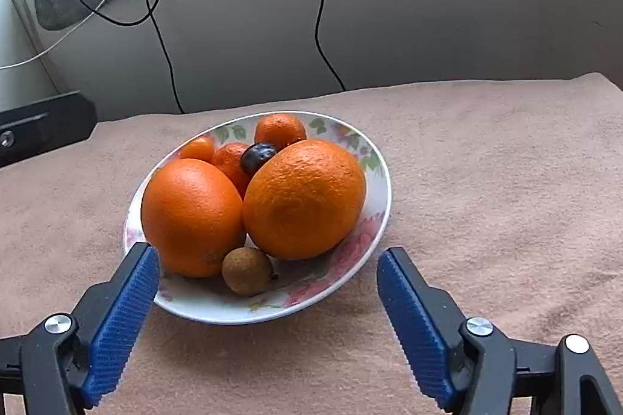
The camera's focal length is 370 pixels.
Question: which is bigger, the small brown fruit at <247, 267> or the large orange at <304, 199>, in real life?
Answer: The large orange.

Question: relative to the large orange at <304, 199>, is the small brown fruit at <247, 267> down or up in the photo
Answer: Down.

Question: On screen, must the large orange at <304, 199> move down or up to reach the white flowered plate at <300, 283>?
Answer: Down.

